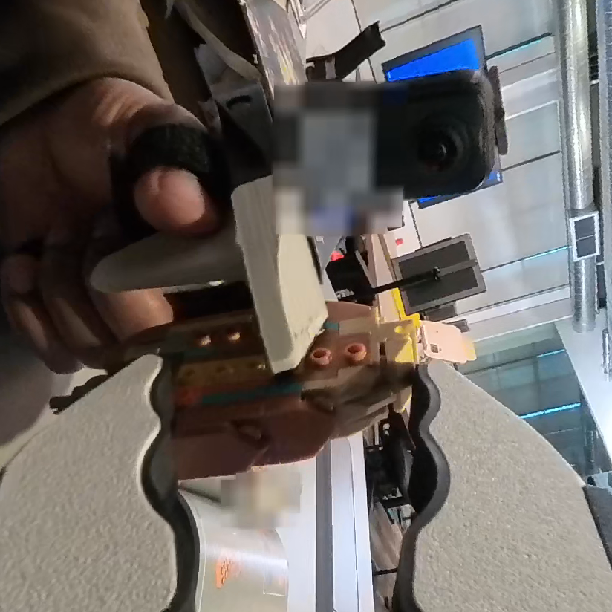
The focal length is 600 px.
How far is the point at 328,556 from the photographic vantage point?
0.538 meters

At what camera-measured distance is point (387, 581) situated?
4.166 m

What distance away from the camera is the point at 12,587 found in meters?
0.068

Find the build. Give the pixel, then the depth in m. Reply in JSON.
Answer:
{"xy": [263, 405], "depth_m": 0.136}

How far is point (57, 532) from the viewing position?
7.7cm
